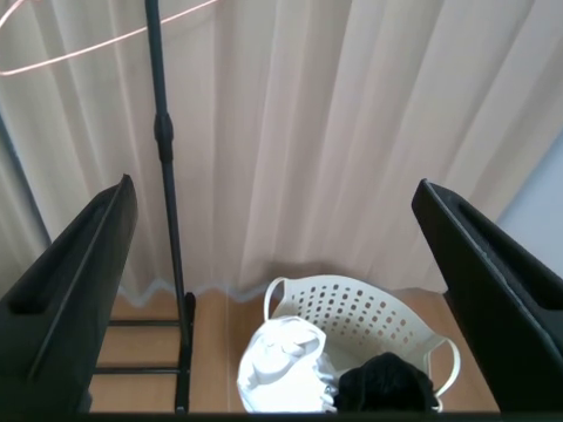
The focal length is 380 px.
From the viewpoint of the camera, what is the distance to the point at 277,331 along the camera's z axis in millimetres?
901

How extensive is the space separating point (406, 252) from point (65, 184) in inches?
43.21

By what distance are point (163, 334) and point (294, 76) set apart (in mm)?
917

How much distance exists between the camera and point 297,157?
1.016 meters

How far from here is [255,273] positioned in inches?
52.39

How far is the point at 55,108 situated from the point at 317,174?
66.2 centimetres

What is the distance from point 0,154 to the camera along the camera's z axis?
2.785ft

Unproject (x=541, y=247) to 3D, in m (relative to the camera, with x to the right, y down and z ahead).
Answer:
(0.717, 0.103, 1.111)

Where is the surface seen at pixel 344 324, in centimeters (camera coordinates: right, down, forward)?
(19.6, 35.8, 122.0)

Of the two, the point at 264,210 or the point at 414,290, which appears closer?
the point at 264,210

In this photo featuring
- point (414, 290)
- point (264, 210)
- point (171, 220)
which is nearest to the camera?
point (171, 220)

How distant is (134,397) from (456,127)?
1.163 m

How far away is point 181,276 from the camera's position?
0.929m

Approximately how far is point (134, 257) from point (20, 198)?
0.369 meters

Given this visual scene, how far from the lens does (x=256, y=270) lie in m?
1.323

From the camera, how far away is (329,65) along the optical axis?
2.729ft

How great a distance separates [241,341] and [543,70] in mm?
1113

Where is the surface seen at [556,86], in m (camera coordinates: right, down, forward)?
(0.642, -0.293, 0.942)

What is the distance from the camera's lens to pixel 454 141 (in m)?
1.024

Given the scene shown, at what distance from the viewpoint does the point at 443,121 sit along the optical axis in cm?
97.4

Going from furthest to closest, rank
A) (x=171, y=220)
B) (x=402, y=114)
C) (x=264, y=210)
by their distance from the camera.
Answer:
(x=264, y=210) → (x=402, y=114) → (x=171, y=220)

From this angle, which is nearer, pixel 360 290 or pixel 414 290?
pixel 360 290

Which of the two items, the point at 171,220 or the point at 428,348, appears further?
the point at 428,348
